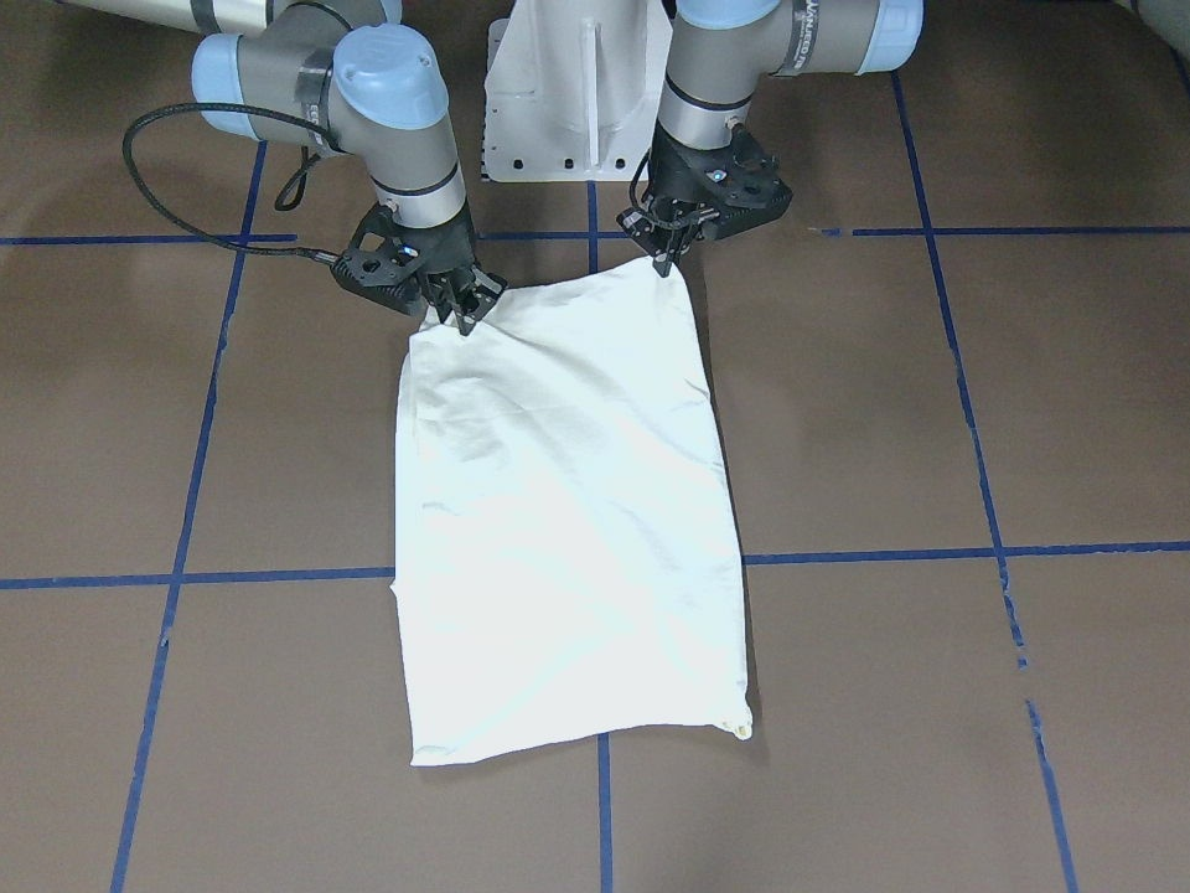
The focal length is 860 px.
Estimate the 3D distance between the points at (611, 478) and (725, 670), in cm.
22.5
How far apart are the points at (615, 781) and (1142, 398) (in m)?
0.691
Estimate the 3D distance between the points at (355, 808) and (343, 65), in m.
0.599
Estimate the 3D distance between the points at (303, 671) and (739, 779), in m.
0.406
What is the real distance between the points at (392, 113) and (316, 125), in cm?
6.8
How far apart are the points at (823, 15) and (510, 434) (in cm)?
47.8
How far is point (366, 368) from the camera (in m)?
0.916
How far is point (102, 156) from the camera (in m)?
1.009
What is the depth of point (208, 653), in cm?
78.1
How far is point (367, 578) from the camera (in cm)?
81.6
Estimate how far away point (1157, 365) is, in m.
0.962
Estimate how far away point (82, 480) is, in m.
0.845
